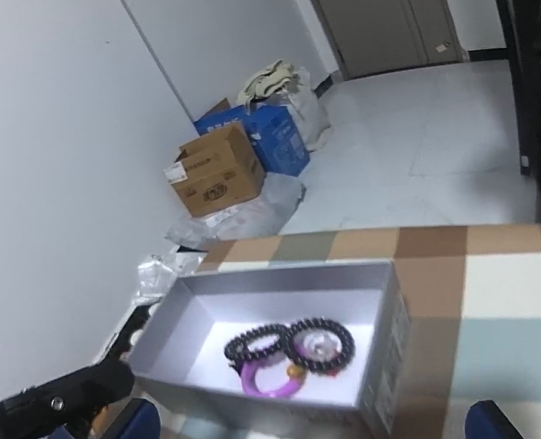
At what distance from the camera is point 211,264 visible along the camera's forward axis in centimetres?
41.2

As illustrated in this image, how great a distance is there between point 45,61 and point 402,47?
2030mm

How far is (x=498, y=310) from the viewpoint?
0.675 ft

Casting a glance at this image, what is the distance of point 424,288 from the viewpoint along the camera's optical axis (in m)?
0.253

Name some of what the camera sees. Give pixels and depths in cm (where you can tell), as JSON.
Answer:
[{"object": "grey box", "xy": [382, 393], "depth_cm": 16.8}, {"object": "purple bangle", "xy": [269, 385]}]

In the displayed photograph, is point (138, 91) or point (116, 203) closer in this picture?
point (116, 203)

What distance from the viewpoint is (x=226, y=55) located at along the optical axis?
5.252ft

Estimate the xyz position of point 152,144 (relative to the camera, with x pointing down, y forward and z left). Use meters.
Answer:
(-0.274, 1.239, 0.415)

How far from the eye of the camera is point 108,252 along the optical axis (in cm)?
106.9

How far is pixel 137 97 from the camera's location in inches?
46.95

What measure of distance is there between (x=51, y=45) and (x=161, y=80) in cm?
46.0

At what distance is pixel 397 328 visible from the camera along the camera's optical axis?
0.661 ft

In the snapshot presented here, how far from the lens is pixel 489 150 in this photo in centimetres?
109.1

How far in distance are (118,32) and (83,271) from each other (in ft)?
2.710

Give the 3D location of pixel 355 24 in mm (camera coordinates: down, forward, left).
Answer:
(-1327, 2165, -509)

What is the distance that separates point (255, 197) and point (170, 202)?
0.318 m

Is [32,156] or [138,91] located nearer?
[32,156]

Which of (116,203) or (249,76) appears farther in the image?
(249,76)
